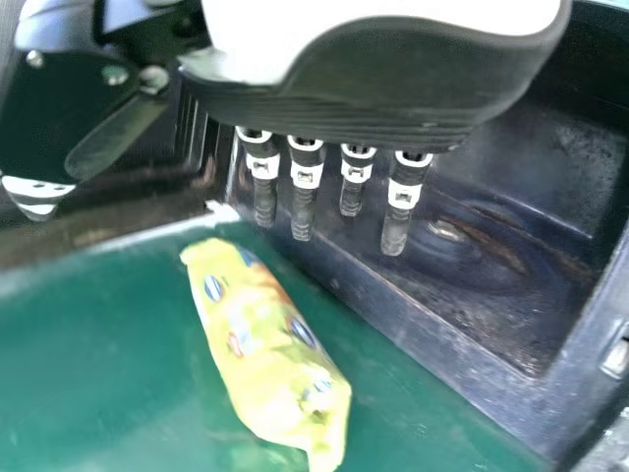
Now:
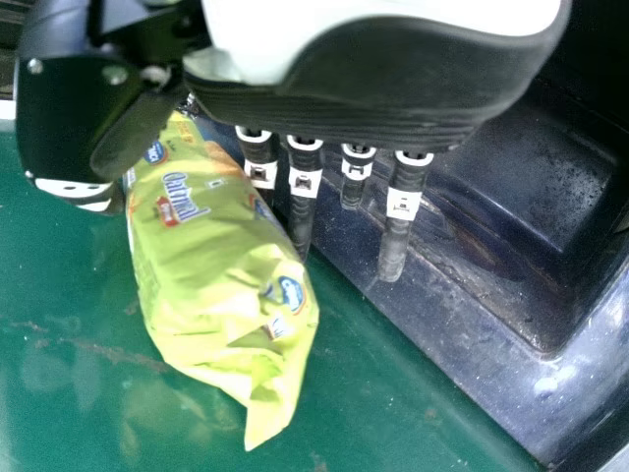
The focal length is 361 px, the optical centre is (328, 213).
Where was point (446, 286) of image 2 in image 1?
[453, 335]
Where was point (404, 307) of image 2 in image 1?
[426, 351]
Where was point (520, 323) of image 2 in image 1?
[521, 349]
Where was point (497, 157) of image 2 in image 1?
[516, 159]
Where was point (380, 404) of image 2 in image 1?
[413, 432]
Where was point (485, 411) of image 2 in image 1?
[499, 424]
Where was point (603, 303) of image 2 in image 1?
[572, 338]
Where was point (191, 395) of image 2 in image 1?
[275, 451]
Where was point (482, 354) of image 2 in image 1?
[488, 383]
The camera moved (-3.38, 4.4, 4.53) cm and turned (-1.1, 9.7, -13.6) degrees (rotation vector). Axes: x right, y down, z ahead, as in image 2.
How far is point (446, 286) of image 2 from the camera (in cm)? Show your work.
Match in image 1: (453, 335)
Lens distortion: too large to triangulate
Depth by eye ≈ 16.0 cm
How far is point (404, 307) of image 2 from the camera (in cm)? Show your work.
Match in image 1: (426, 351)
Lens distortion: too large to triangulate
Depth by eye ≈ 17.4 cm
